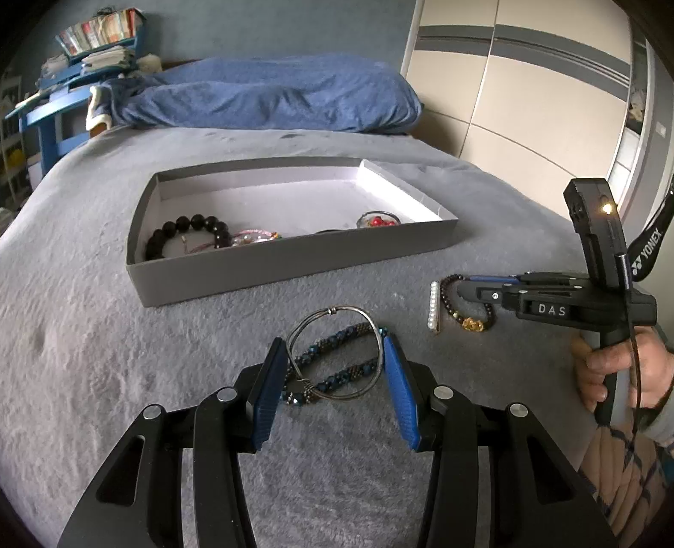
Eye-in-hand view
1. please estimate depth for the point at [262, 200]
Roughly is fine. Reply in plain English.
The distance between the lens and the point at [262, 200] is 28 centimetres.
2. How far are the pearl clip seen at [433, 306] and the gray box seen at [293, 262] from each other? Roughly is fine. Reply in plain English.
The distance separating the pearl clip seen at [433, 306] and the gray box seen at [293, 262] is roughly 11 centimetres.
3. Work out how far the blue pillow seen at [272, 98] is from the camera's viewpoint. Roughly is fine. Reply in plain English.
The camera sees the blue pillow seen at [272, 98] at a depth of 82 centimetres.
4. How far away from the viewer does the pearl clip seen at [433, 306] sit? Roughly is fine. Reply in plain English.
The distance from the camera to the pearl clip seen at [433, 306] comes out to 19 centimetres.
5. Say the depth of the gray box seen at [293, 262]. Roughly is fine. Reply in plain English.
The picture puts the gray box seen at [293, 262] at a depth of 18 centimetres.
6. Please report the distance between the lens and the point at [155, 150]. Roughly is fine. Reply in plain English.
The point at [155, 150] lies at roughly 45 centimetres from the camera.
